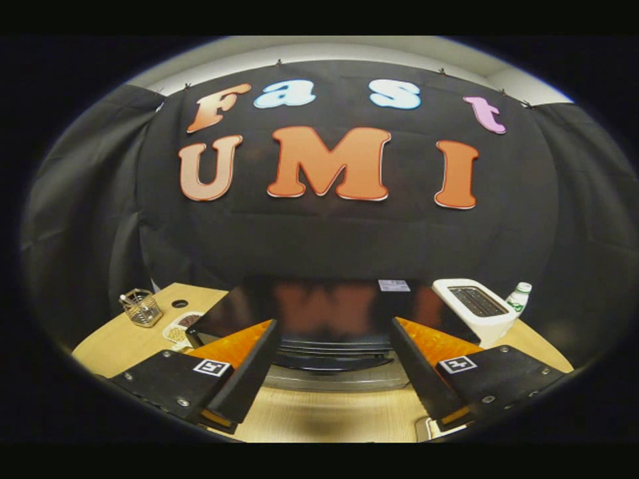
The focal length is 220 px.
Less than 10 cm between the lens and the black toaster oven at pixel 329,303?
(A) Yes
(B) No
(B)
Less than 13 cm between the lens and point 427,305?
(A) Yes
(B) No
(B)
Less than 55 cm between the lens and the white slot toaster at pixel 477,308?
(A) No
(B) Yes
(B)
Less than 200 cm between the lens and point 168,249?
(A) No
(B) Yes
(B)
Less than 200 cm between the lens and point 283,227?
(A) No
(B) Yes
(B)
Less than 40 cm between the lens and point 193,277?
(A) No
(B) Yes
(A)
